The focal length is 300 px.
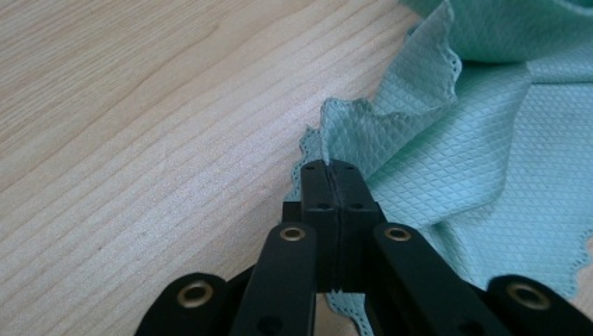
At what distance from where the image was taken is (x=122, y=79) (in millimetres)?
132

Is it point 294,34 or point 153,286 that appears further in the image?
point 294,34

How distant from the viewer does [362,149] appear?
106 mm

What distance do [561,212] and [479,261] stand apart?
0.112 feet

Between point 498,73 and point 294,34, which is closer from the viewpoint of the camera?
point 498,73

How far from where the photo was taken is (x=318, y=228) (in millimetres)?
77

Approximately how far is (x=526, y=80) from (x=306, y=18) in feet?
0.325

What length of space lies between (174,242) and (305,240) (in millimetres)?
62

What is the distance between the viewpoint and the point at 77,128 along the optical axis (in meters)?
0.123

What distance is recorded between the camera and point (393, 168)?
97 mm

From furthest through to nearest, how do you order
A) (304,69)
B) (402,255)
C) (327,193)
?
1. (304,69)
2. (327,193)
3. (402,255)

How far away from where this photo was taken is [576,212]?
9.9 cm

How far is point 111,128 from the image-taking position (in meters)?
0.124

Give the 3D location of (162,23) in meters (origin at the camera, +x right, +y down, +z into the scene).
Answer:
(-0.064, -0.069, 0.144)

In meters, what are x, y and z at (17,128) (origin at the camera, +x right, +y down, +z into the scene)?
(-0.113, -0.016, 0.122)

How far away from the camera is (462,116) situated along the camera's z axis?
0.098 meters

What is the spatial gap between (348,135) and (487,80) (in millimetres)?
60

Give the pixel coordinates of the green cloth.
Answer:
[476,119]
